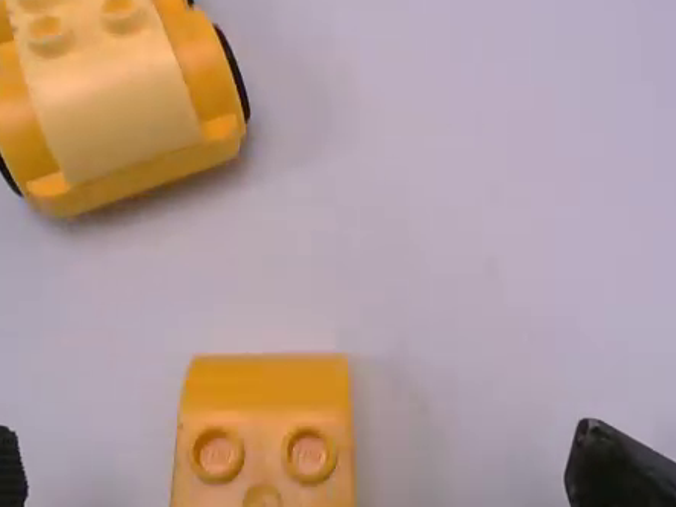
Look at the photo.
the point at (87, 506)/the point at (504, 95) closer to camera - The point at (87, 506)
the point at (540, 240) range from camera - 0.149 m
the point at (87, 506) ↔ the point at (504, 95) distance - 0.146 m
est. distance the point at (194, 29) to the point at (540, 240) - 0.096 m
lens-to-point at (591, 377) distance - 0.134 m
distance from camera to the point at (194, 29) - 0.132 m
the point at (515, 333) depth (from camera) - 0.138 m
depth to the point at (95, 402) - 0.127 m
